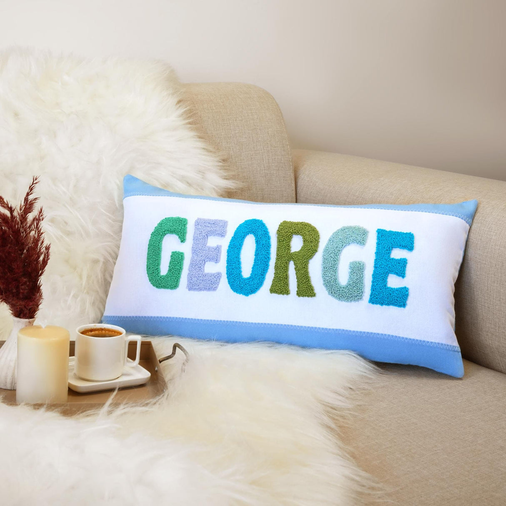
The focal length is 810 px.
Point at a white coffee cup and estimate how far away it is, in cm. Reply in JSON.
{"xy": [103, 352], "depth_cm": 105.8}
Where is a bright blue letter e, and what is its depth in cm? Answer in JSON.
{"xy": [390, 267], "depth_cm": 121.7}
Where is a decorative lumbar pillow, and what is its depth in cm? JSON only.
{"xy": [292, 274], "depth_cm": 123.3}
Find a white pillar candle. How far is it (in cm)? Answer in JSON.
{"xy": [42, 364], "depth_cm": 99.1}
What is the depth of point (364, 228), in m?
1.241
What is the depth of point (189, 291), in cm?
124.6
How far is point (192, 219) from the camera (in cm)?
127.4
